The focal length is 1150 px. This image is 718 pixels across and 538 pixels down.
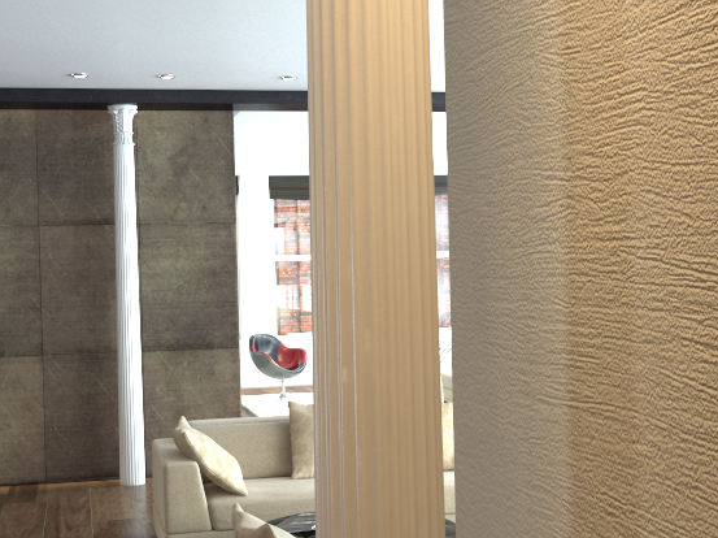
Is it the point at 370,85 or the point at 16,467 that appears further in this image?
the point at 16,467

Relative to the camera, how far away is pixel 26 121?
29.0 ft

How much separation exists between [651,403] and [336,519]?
419 millimetres

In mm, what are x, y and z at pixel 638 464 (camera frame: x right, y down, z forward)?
(336, 235, 1391)

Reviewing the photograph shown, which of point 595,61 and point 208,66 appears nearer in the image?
point 595,61

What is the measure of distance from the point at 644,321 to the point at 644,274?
0.18ft

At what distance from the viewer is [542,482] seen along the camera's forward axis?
1679 mm

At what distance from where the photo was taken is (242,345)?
1605cm

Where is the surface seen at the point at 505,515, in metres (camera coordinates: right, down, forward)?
(0.23, 0.39, 1.82)

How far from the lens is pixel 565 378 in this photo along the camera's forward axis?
1.59m

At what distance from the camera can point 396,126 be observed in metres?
1.46

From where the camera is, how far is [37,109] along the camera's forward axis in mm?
8835

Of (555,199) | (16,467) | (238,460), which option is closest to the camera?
(555,199)

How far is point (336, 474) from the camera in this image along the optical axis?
1.47 meters

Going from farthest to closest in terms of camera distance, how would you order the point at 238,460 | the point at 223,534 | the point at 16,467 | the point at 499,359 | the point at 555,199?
the point at 16,467 → the point at 238,460 → the point at 223,534 → the point at 499,359 → the point at 555,199

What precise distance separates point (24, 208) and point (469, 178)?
742cm

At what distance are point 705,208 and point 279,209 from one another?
15425 mm

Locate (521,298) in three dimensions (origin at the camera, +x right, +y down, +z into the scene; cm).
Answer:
(24, 4, 174)

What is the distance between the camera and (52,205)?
8893mm

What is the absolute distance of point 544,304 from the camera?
1.66 meters

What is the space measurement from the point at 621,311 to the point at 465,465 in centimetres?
66

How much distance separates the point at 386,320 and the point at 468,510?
67 cm

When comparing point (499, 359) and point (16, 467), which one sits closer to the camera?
point (499, 359)
